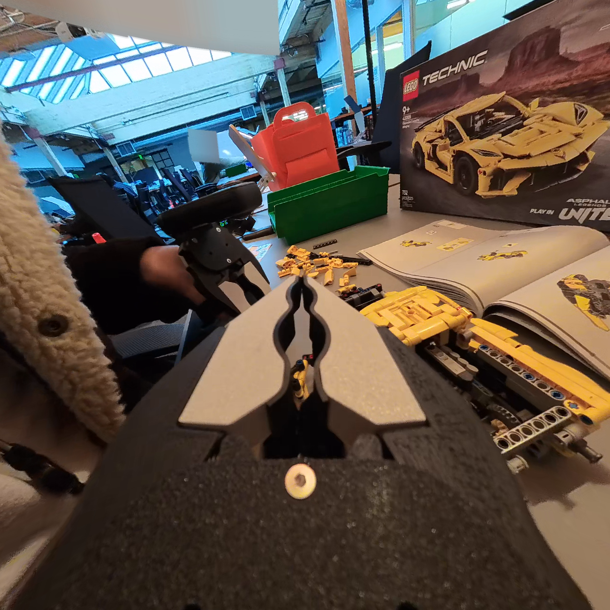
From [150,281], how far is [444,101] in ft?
1.875

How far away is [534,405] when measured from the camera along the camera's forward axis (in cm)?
16.5

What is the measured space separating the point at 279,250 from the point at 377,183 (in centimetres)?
27.7

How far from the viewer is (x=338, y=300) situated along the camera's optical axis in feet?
0.362

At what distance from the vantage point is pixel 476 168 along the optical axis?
44.8cm

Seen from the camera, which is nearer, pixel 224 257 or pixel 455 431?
pixel 455 431

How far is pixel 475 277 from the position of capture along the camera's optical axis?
0.291 metres

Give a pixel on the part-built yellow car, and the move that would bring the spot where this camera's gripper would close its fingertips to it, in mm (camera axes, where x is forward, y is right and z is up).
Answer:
(478,356), offset (49, 137, -56)

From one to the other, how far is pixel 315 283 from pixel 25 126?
8006 mm

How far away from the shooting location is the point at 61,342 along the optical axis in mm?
174

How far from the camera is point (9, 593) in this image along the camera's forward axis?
14.9 centimetres

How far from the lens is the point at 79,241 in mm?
2794

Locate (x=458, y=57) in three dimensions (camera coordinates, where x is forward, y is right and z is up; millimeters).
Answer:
(411, 247, 396)

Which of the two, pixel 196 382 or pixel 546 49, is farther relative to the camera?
pixel 546 49

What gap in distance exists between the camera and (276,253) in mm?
613

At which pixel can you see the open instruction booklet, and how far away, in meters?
(495,264), 0.301 meters

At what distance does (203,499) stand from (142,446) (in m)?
0.022

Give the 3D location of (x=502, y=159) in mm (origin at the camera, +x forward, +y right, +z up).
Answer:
(410, 316, 233)
